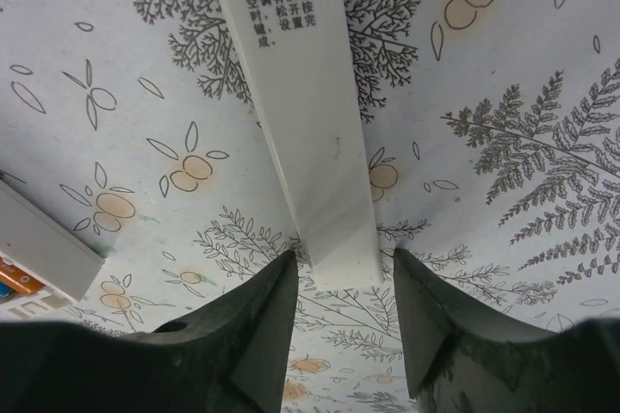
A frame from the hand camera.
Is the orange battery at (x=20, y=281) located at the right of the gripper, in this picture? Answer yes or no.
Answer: no
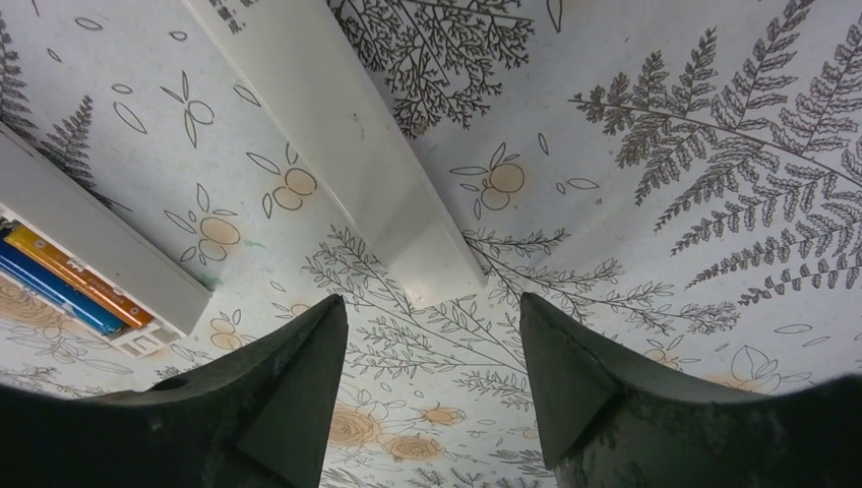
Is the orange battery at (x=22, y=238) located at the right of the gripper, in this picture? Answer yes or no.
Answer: no
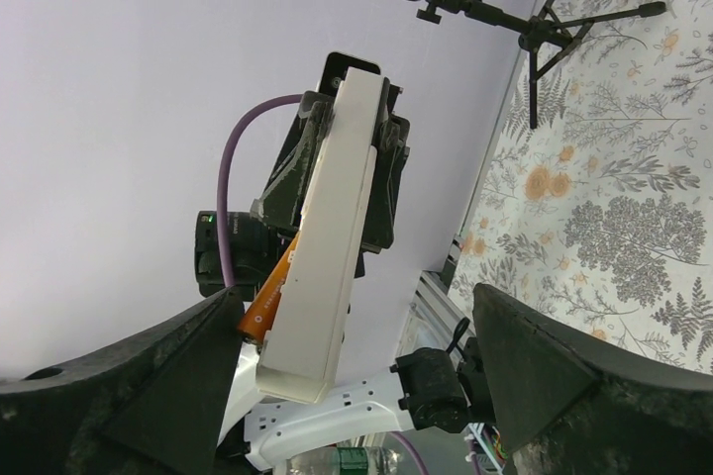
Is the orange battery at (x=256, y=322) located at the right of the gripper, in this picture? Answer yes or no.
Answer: no
